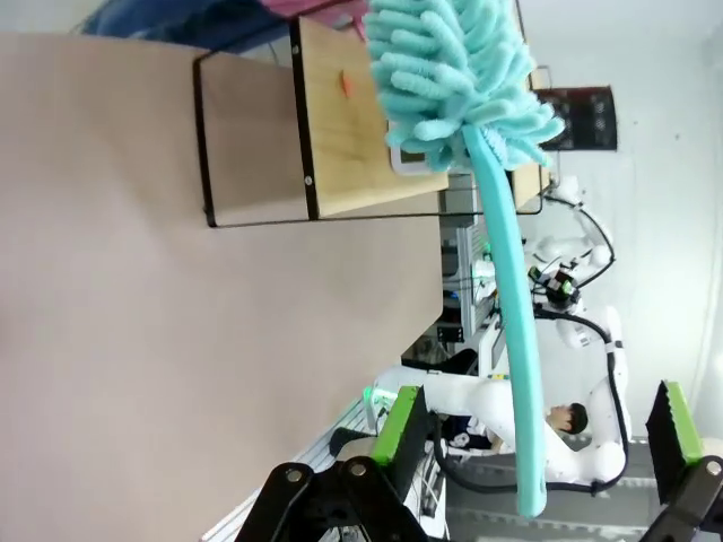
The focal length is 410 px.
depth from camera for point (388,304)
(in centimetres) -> 91.9 centimetres
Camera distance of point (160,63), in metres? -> 0.357 metres
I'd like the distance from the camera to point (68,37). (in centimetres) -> 24.5 centimetres
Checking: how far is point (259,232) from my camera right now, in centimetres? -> 53.9 centimetres
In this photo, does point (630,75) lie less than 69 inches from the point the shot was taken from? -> no
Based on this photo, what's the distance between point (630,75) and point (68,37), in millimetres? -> 3617 millimetres
